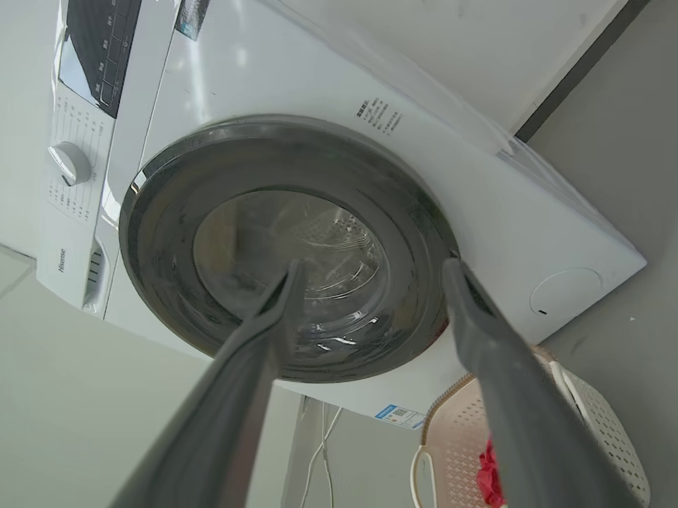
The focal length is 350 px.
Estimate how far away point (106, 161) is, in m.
0.45
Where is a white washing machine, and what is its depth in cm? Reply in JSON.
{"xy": [245, 159], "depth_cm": 39.7}
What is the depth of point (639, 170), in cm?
65.5
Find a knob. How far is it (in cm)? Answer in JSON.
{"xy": [69, 157], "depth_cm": 43.6}
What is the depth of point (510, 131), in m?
1.01
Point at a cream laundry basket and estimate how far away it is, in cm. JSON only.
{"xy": [455, 429], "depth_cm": 64.3}
